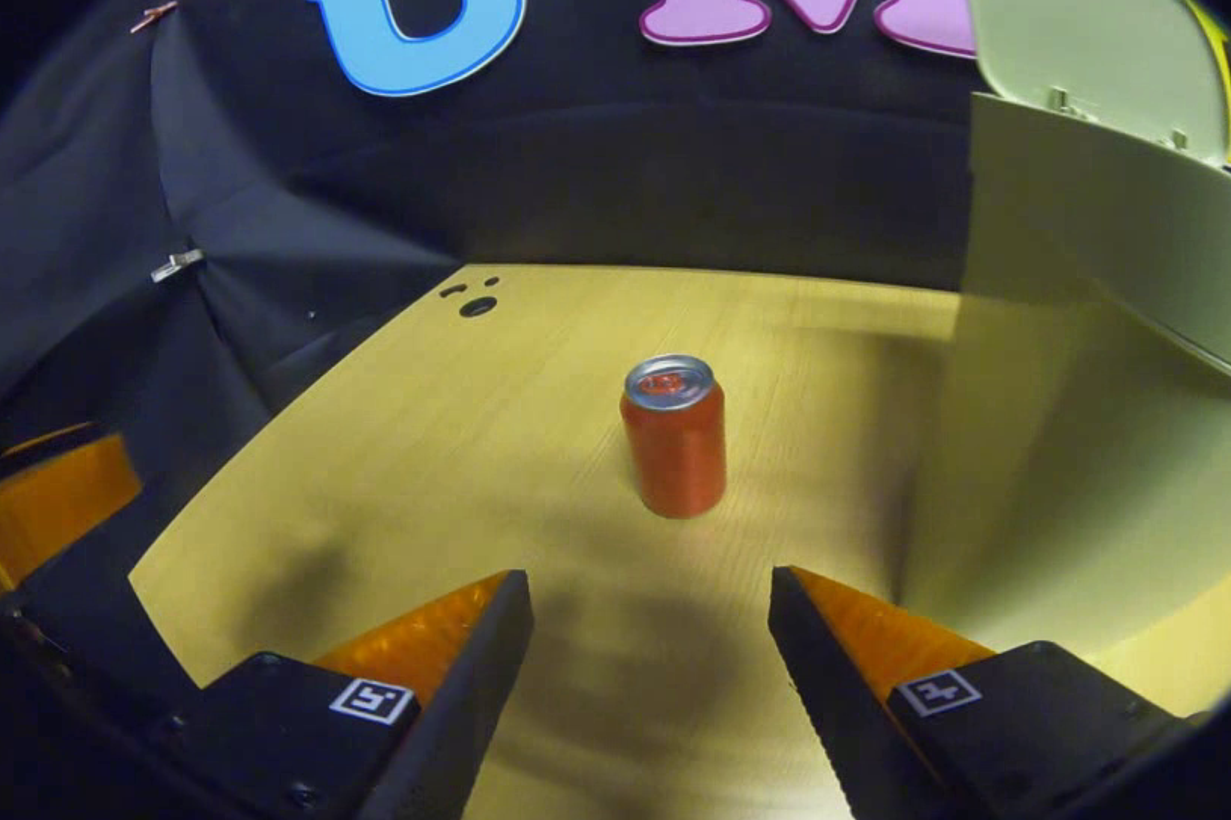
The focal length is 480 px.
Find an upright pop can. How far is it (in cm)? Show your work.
Pixel: (675, 435)
Endpoints: (626, 438), (723, 435)
Span in the image = √((723 - 626)² + (438 - 435)²) = 97 px
Real span ≈ 5.8 cm
Depth = focal length × real span / span in the image = 480 × 5.8 / 97 = 28.7 cm
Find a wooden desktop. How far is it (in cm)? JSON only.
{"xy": [401, 453], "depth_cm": 44.5}
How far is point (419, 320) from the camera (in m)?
0.654
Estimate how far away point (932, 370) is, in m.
0.410
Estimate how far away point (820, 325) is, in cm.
49.0
